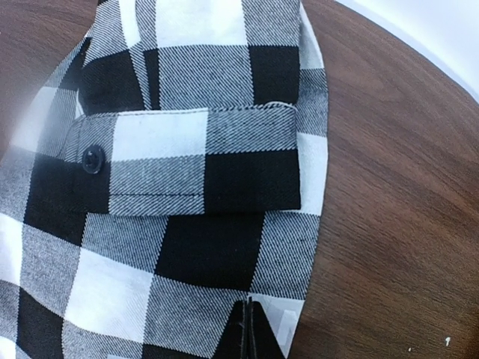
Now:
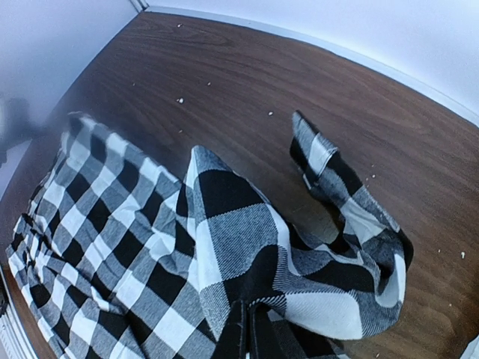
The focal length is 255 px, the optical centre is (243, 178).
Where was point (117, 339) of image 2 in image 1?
out of view
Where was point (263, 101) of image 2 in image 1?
[56, 47]
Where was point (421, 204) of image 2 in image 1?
[386, 267]
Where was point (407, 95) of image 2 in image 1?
[352, 24]
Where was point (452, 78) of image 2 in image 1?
[436, 10]
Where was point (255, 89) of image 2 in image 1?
[52, 28]
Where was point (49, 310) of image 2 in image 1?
out of view
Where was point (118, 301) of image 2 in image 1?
out of view
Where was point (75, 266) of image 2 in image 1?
out of view
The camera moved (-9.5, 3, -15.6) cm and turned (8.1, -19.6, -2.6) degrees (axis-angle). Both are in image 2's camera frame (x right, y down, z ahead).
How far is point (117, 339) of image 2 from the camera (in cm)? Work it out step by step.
Same point in image 1: out of view, so can't triangulate
Depth by eye ≈ 23.3 cm
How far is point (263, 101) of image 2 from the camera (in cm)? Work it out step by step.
Same point in image 1: (56, 47)
Lens distortion: too large to triangulate
Depth by eye ≈ 31.6 cm
